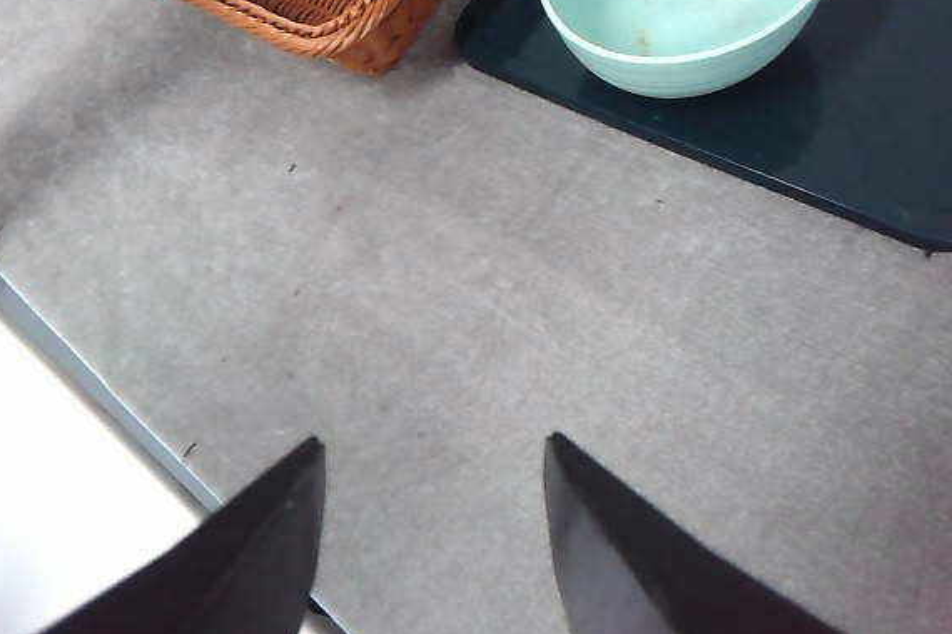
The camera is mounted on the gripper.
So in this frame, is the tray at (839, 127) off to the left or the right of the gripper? right
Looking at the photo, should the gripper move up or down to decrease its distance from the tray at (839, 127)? up
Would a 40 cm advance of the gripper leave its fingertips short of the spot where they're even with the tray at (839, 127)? no
